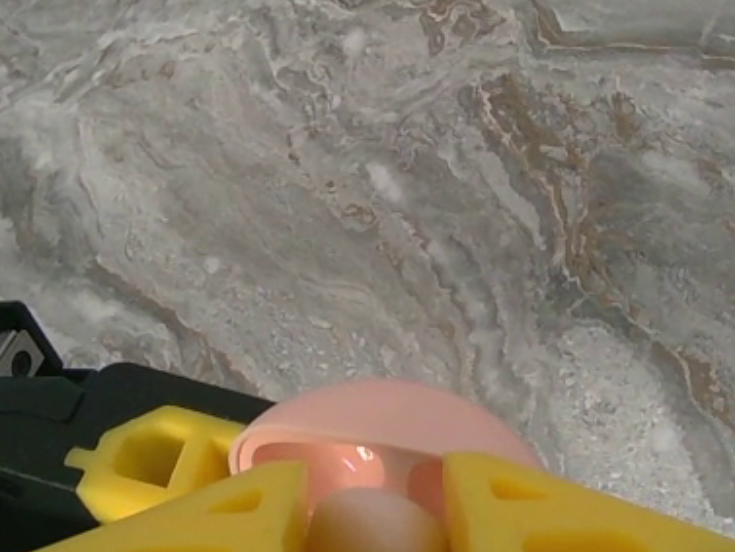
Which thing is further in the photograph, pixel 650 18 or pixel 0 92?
pixel 0 92

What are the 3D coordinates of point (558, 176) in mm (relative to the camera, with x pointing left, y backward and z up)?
(-103, -408, 54)

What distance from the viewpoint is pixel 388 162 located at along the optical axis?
44.5 centimetres

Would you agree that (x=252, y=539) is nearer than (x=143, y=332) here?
Yes

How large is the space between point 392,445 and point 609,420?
0.915 ft

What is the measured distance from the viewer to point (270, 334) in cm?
42.7

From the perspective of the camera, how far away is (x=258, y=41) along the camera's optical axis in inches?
20.29

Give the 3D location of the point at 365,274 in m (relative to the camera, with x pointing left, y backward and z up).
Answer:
(0.001, -0.422, 0.002)

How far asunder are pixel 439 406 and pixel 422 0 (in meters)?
0.42

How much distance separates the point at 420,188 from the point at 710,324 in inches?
6.56

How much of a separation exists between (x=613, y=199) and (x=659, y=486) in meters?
0.14

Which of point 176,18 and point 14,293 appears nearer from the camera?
point 14,293

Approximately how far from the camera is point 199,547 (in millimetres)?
73

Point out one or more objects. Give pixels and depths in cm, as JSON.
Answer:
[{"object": "pink earbud", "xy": [369, 551], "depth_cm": 8.8}]

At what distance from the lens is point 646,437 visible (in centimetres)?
34.7

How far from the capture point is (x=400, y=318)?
15.97 inches

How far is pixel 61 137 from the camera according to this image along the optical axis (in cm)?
54.0

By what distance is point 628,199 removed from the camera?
390mm
